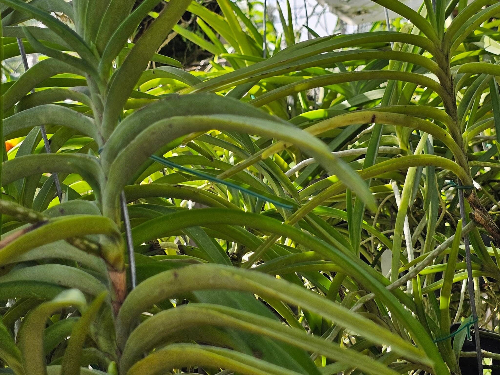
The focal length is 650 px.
What depth would a depth sensor at the camera report for the green wire tie at pixel (218, 181) in centimeters?
57.3
Tell me how far into the scene pixel (212, 216) sits, measured from the camera. In centimeters, please.
57.7
Is the metal rod support at pixel (42, 126) nearer to the camera than pixel (45, 232), or the other way round?
pixel (45, 232)
Nearer to camera: pixel (128, 159), or pixel (443, 63)?
pixel (128, 159)
how far between the green wire tie at pixel (218, 181) and the metal rod support at pixel (42, 126)
In centimeters, please.
25.1
